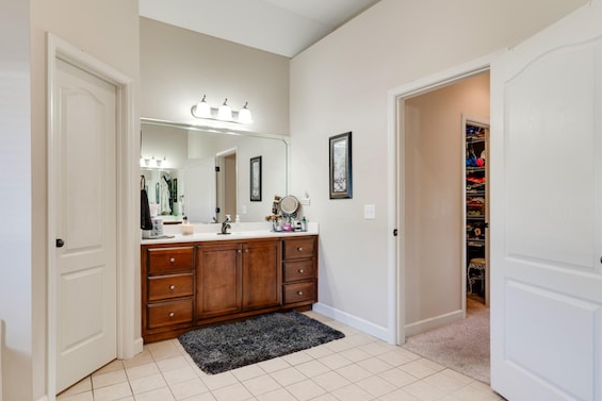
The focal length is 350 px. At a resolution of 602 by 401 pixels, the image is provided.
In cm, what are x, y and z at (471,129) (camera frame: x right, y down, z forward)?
(212, -89, 439)

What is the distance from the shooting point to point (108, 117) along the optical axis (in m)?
2.46

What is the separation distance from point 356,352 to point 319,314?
97 cm

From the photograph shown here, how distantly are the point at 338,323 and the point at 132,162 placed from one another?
232 centimetres

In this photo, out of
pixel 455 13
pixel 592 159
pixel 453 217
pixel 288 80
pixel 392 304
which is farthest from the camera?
pixel 288 80

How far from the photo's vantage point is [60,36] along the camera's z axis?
6.35 feet

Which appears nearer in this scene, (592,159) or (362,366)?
(592,159)

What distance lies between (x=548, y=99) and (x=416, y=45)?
1.17 m

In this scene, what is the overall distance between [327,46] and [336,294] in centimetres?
251

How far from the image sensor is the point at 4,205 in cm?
171

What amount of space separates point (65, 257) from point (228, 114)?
2.10m

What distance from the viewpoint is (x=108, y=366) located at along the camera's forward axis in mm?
2434

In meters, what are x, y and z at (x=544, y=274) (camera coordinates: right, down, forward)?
(1.23, 0.38, 1.80)

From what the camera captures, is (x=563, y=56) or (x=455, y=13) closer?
(x=563, y=56)

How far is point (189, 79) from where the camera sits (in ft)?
11.3

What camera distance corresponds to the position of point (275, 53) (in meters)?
4.00

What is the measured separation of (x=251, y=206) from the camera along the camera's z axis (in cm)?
394

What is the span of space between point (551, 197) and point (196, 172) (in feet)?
9.59

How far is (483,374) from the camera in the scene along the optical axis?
2370 mm

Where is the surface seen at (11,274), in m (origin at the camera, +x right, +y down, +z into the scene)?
(-1.45, 0.37, 1.71)

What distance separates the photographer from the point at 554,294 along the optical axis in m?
1.75

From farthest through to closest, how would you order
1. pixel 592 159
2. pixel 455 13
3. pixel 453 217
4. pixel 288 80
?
pixel 288 80 → pixel 453 217 → pixel 455 13 → pixel 592 159

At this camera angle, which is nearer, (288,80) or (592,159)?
(592,159)
